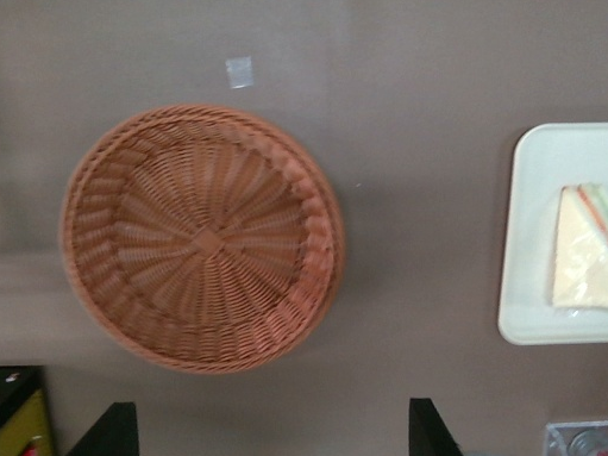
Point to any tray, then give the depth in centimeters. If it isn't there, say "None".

x=533, y=231, 53.7 cm

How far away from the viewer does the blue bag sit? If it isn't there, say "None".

None

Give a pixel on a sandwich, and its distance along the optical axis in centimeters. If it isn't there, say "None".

x=603, y=254, 54.4 cm

